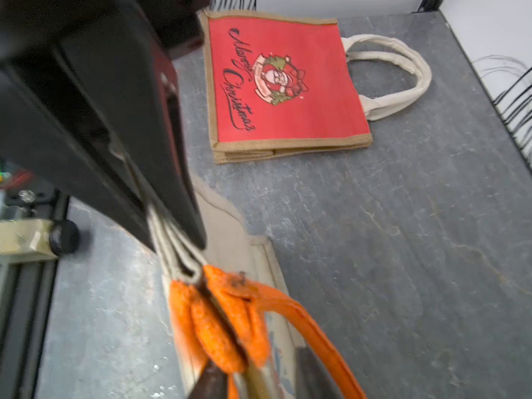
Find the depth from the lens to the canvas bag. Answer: 40.2 centimetres
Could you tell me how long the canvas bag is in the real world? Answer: 37.8 centimetres
